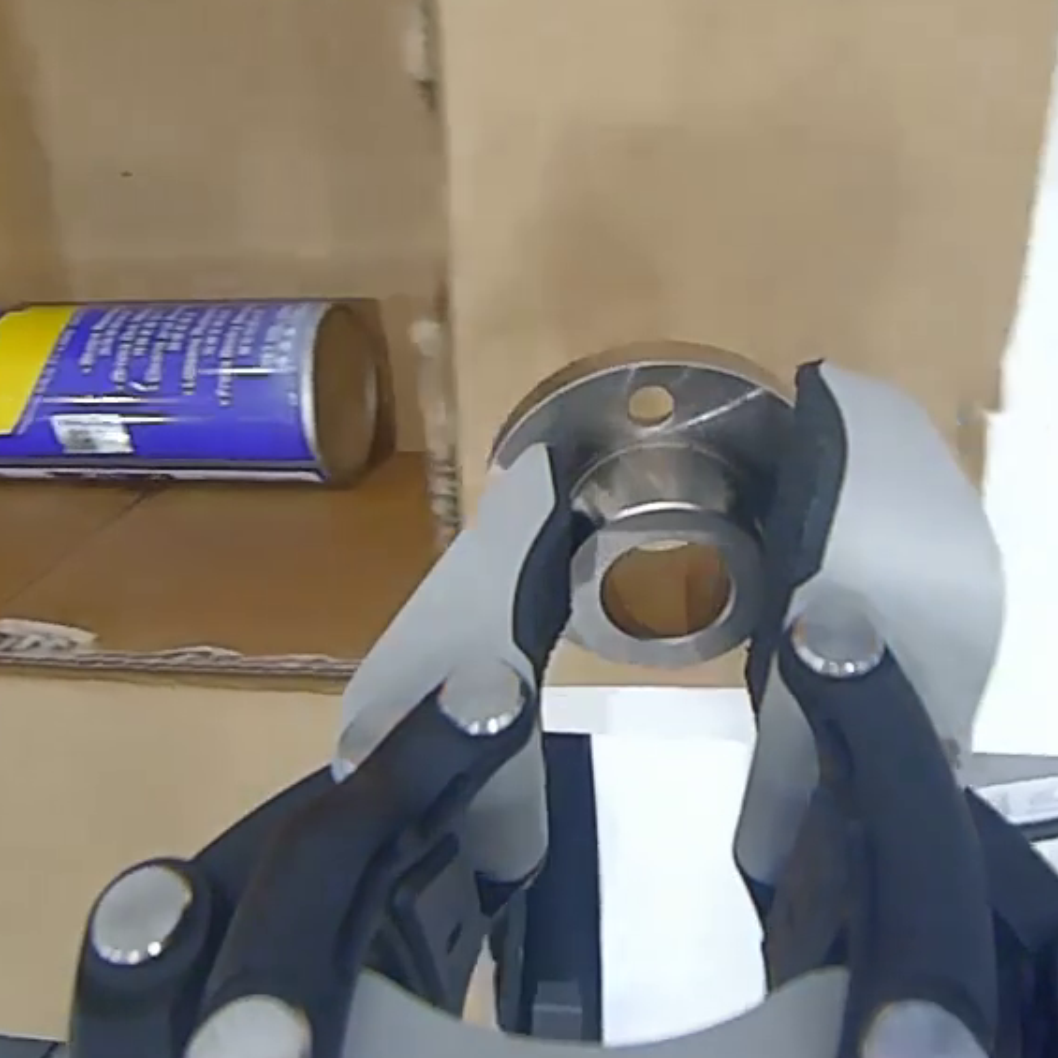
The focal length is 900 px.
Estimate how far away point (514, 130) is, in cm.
17.6
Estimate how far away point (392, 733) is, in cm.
8.5
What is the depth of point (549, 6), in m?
0.168
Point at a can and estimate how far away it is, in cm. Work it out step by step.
Position in the image: (145, 384)
Opposite edges: (115, 478), (118, 304)
Size in the image = sqrt((118 - 115)**2 + (478 - 304)**2) = 174 px
Real size ~ 6.2 cm
Depth = focal length * real size / size in the image = 900 * 6.2 / 174 = 32.1 cm
